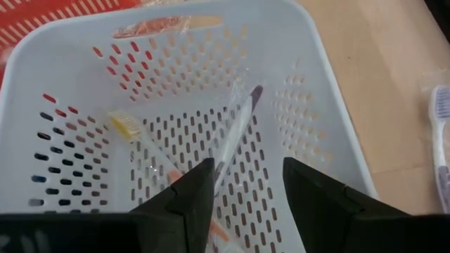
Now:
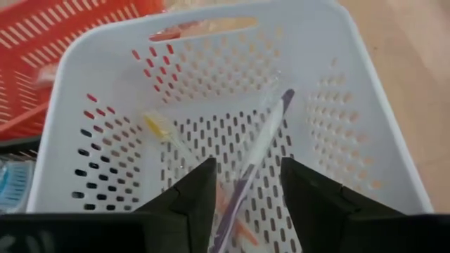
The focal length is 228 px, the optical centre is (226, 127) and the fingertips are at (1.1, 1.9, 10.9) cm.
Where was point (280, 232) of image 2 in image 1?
[250, 226]
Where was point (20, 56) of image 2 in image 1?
out of view
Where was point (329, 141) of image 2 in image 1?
[294, 138]
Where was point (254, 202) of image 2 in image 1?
[226, 198]
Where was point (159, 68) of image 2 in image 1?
[124, 66]
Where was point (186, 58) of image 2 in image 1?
[152, 56]
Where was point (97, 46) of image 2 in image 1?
[53, 42]
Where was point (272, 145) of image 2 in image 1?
[242, 142]
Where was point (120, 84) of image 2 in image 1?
[81, 83]
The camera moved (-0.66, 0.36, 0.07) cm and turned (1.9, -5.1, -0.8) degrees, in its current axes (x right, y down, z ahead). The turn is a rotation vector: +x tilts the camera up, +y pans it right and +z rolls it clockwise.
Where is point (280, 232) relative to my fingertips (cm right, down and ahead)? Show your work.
Same point in image 1: (250, 226)
Lens distortion: small
With the camera's turn undone = (250, 226) rotated by (-1.9, 5.1, 0.8) degrees = (270, 237)
Disparity in x = 270 - 280 = -10 px
Pixels from centre = 270 - 226 = 44 px
Depth = (focal length · move right - pixels from centre · move ahead) / disparity = (228 · (-0.66) - 44 · 0.07) / (-10) = (-150.48 - 3.08) / (-10) = -153.56 / (-10) = 15.4 cm
Right of the camera = (x - centre x) · depth / focal length = (280 - 226) · 15.4 / 228 = 3.6 cm
Down from the camera = (y - centre y) · depth / focal length = (232 - 127) · 15.4 / 228 = 7.1 cm
From the fingertips = (right, down, depth) - fingertips = (3.6, 7.1, 15.4) - (1.1, 1.9, 10.9) = (2.5, 5.2, 4.5) cm
Between the fingers? no
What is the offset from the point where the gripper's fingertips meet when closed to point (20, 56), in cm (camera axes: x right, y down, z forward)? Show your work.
Same point in image 1: out of view, so can't triangulate
Estimated depth ≈ 19.7 cm
Right of the camera ≈ -18.0 cm
Down from the camera ≈ -6.2 cm
From the fingertips = (right, down, depth) - fingertips = (-18.0, -6.2, 19.7) - (1.1, 1.9, 10.9) = (-19.1, -8.1, 8.8) cm
Between the fingers? no
